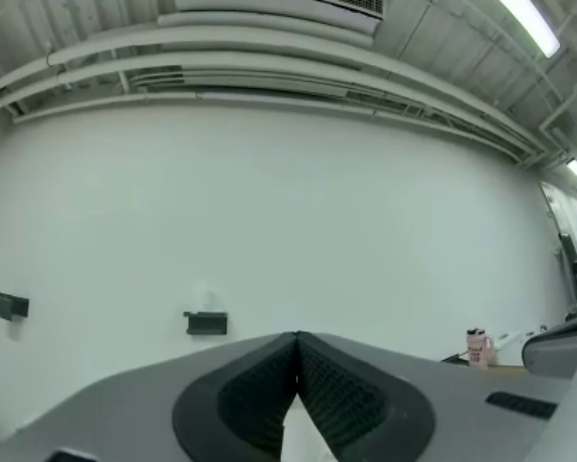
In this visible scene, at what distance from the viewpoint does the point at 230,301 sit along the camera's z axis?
2.991 feet

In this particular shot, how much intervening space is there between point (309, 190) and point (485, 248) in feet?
4.866

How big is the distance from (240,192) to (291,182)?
0.299 m

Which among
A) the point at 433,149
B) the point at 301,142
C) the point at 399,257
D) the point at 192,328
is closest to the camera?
the point at 192,328

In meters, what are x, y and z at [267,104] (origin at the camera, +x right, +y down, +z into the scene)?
(-0.164, -0.961, 1.471)

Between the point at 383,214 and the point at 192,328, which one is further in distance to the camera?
the point at 383,214

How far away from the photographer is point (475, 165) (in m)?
1.755

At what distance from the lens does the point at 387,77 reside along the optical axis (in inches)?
54.64

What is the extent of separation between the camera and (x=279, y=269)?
100.6 cm

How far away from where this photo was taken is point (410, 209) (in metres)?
1.310

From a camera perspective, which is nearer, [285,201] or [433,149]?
[285,201]

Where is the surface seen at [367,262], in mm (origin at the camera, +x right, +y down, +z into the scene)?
(427, 173, 1098)

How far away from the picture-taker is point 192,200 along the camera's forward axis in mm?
1069

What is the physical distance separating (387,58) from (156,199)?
5.495ft

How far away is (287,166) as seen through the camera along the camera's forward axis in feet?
4.123

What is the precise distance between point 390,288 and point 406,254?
25.0 cm

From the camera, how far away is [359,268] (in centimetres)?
107.5

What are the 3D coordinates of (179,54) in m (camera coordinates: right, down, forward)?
(-0.687, -1.100, 1.023)

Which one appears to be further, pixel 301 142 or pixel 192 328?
pixel 301 142

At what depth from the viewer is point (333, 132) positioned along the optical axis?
1463mm

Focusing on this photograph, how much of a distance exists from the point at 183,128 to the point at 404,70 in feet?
5.109

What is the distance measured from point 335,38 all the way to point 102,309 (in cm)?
199.0

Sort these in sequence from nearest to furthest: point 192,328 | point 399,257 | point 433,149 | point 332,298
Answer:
point 192,328
point 332,298
point 399,257
point 433,149
